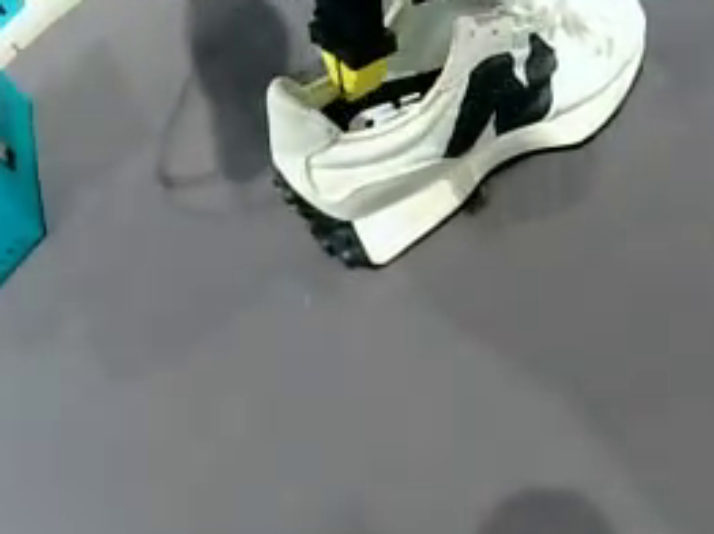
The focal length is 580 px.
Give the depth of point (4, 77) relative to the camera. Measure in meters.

Around 0.679 meters.

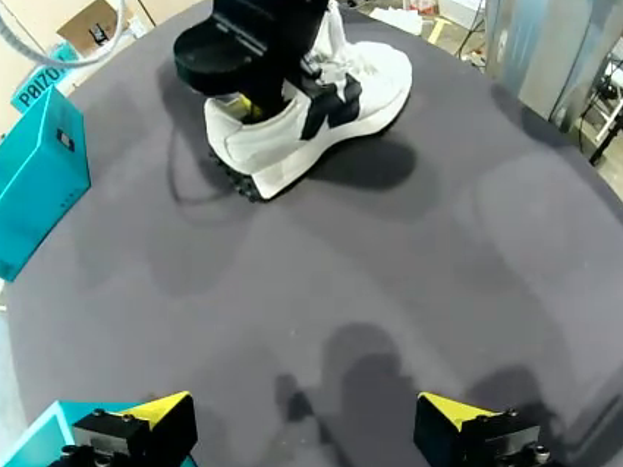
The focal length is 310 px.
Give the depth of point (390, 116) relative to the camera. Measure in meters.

Around 0.361 meters.

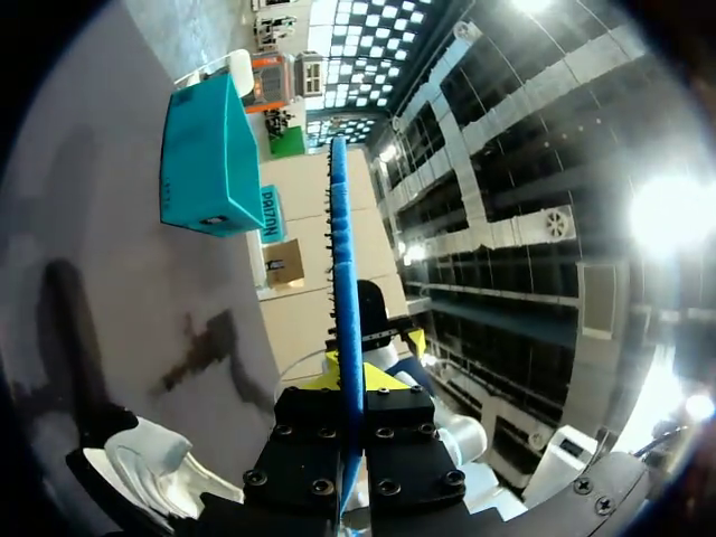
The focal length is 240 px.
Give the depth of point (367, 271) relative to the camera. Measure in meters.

Around 2.415 meters.

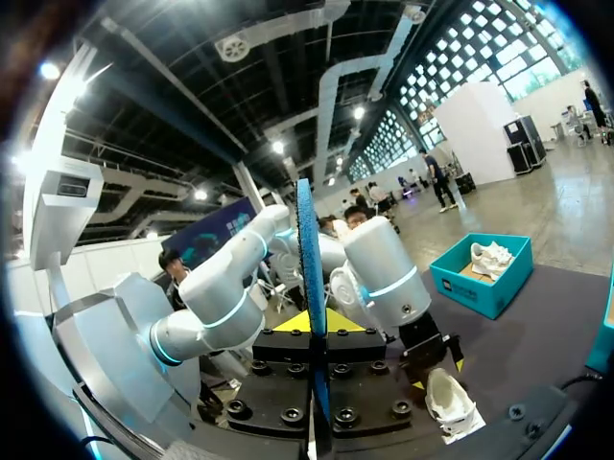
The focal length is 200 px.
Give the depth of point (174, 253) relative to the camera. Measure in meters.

Around 1.324 meters.

